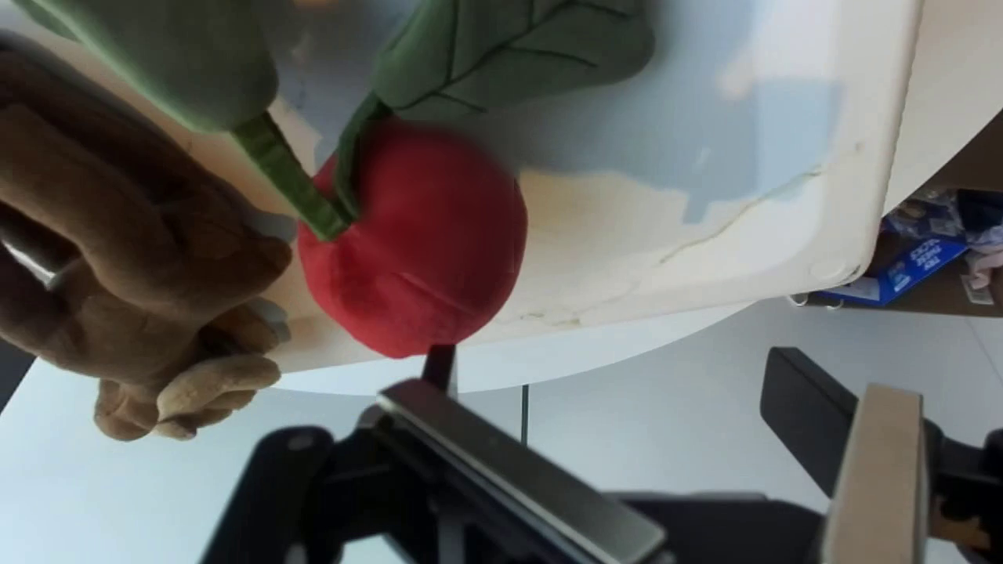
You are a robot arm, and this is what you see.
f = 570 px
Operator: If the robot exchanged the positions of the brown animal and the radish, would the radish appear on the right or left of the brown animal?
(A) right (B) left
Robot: (B)
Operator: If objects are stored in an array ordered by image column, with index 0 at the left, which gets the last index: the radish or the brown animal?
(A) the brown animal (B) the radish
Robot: (B)
